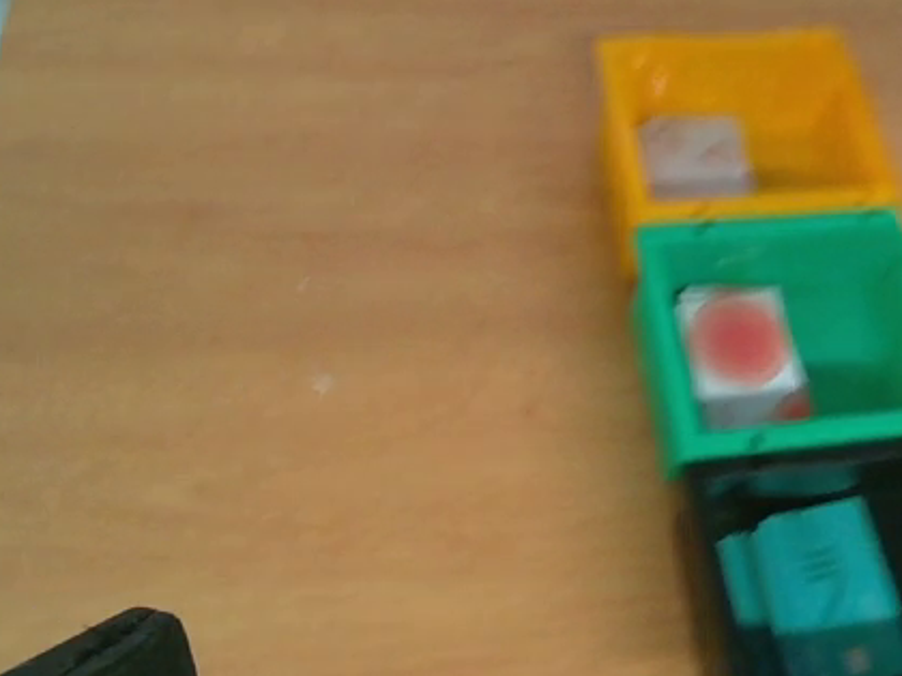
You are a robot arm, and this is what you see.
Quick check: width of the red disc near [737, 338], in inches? Around 2.1 in
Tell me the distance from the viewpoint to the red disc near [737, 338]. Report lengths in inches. Around 17.4 in
